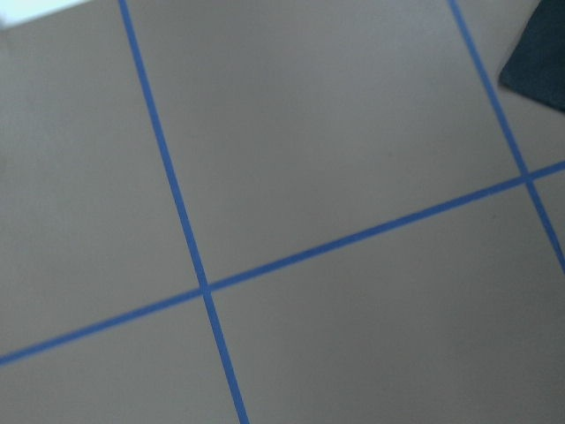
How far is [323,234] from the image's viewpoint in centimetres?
48.3

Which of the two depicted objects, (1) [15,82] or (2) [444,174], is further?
(1) [15,82]

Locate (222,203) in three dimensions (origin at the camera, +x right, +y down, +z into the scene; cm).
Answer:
(-7.3, -1.3, 49.1)

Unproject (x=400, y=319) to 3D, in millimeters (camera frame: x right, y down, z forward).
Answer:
(133, 119, 466)

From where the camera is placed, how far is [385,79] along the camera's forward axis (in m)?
0.510

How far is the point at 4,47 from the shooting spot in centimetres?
53.0

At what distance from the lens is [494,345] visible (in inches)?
18.06

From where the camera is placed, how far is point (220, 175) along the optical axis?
49.7 centimetres

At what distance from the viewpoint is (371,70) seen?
0.513 m

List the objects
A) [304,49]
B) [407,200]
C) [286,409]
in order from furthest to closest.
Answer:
[304,49]
[407,200]
[286,409]

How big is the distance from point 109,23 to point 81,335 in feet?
1.284

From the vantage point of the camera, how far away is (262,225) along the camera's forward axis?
48.6cm

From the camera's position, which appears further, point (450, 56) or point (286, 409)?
point (450, 56)

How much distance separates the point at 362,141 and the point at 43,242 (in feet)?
1.314

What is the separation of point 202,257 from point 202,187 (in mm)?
84

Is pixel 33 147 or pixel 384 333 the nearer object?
pixel 384 333

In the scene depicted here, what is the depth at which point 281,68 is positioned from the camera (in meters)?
0.516

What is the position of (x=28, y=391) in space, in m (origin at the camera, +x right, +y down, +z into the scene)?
(-0.289, 0.201, 0.463)

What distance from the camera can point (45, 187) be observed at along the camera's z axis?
0.499m

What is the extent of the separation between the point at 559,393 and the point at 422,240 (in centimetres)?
22.1

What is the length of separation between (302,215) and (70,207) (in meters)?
0.280

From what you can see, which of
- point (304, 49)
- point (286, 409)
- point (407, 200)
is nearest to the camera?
point (286, 409)

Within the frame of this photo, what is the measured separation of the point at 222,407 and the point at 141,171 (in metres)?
0.289
